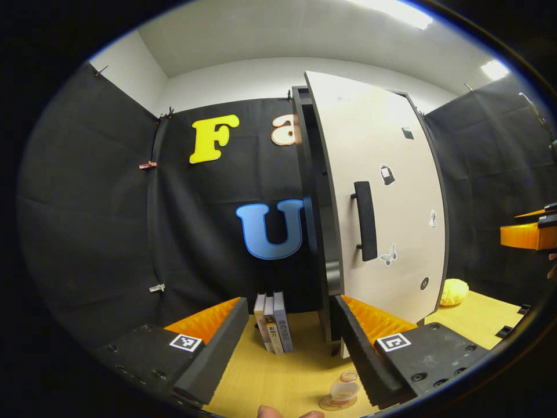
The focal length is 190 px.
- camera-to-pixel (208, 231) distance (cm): 83
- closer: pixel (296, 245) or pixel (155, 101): pixel (296, 245)
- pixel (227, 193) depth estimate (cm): 85
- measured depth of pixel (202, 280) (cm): 82
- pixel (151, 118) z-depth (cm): 81
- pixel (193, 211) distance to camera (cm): 84
